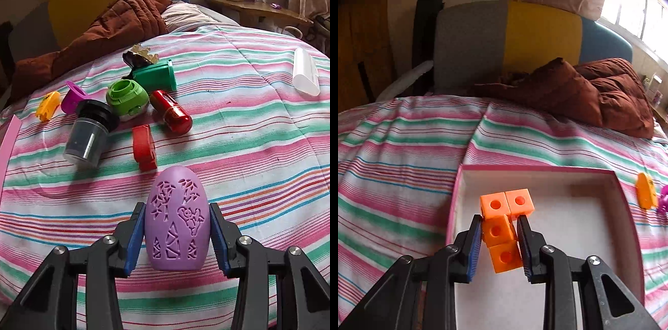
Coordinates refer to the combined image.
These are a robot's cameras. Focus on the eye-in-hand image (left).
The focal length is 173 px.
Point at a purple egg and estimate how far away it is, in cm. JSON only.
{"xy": [177, 222], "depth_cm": 9.6}
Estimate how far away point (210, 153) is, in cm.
17.1
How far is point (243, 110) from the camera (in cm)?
19.7
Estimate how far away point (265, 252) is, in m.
0.066
